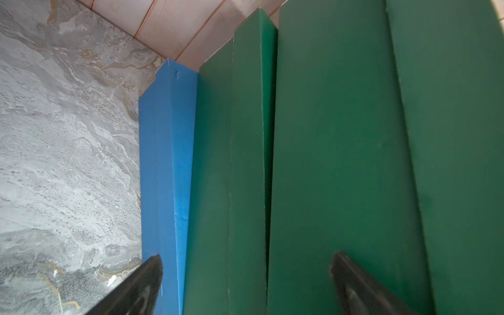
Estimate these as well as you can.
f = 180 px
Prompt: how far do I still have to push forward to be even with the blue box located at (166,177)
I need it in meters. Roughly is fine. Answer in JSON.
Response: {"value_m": 0.13}

